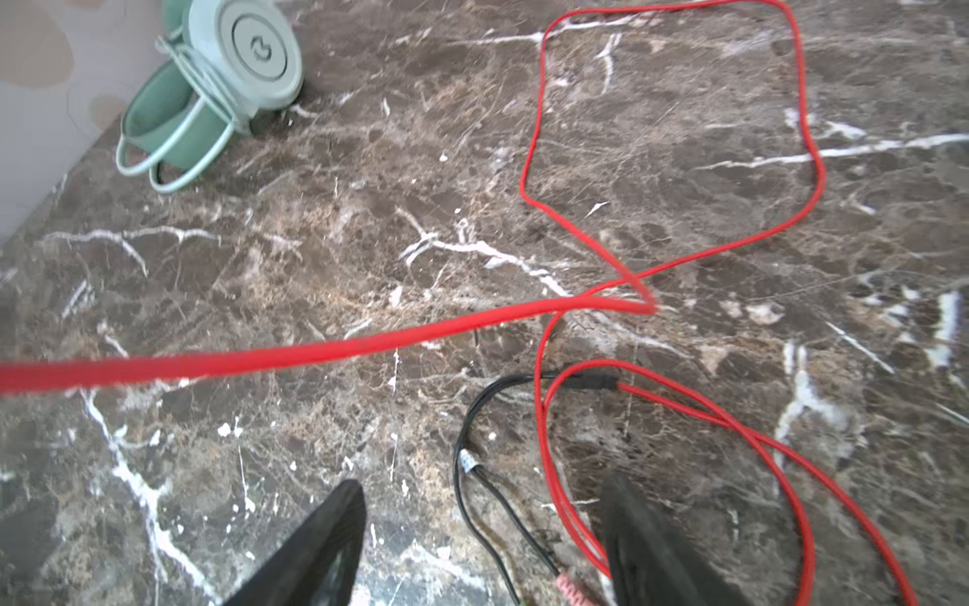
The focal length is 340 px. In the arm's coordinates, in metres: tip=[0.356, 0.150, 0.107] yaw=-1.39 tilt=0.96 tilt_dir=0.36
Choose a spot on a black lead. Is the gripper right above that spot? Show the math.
Black lead: pixel (470, 451)
Where the gripper would land: (526, 488)
Offset right in the picture ≈ -0.030 m
Offset up in the picture ≈ 0.017 m
Picture right, in the arm's axes = (cos(yaw), sin(yaw)) = (cos(-1.39), sin(-1.39)) = (0.180, -0.984)
Picture up, in the arm's axes = (-sin(yaw), cos(yaw)) = (0.984, 0.180)
Move = offset right · picture right + offset up · picture up = -0.030 · (0.180, -0.984) + 0.017 · (0.984, 0.180) = (0.011, 0.033) m
New position = tip + move = (0.356, 0.150) + (0.011, 0.033) = (0.367, 0.183) m
Length of the move = √(0.011² + 0.033²) = 0.035 m
Lined up (within 0.02 m)? 0.035 ≥ 0.02, so no
